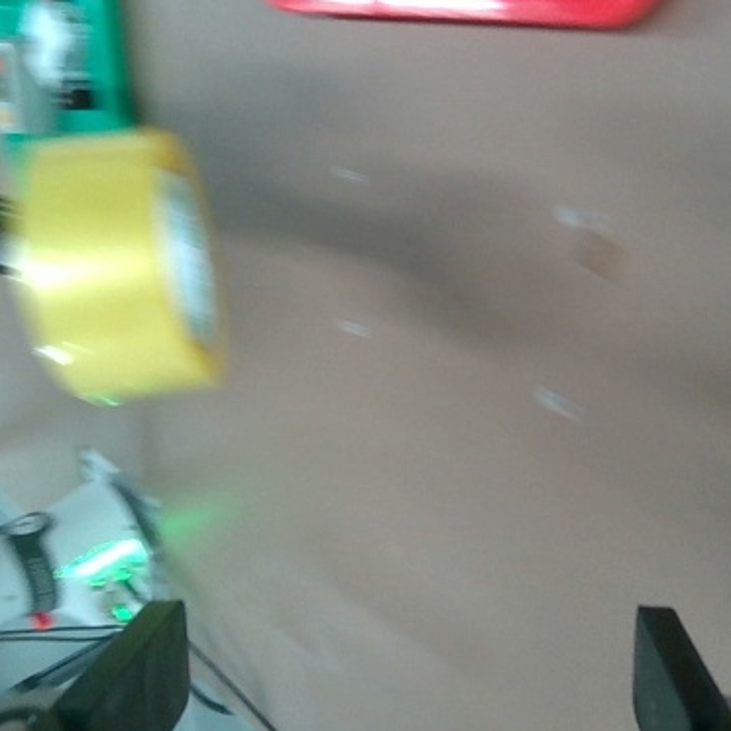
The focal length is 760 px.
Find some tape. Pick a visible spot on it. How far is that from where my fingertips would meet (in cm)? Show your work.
Where the fingertips would meet: at (418, 621), depth ≈ 16.4 cm
Tape: at (107, 254), depth ≈ 33.8 cm
Ahead = object depth − fingertip depth = 33.8 − 16.4 = 17.4 cm
Right of the fingertips ≈ -15.1 cm
Down from the fingertips ≈ -10.0 cm
Distance = √(ahead² + right² + down²) = √(17.4² + (-15.1)² + (-10.0)²) = 25.1 cm
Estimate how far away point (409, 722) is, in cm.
74.8
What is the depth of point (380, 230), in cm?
59.8
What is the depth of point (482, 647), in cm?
65.0
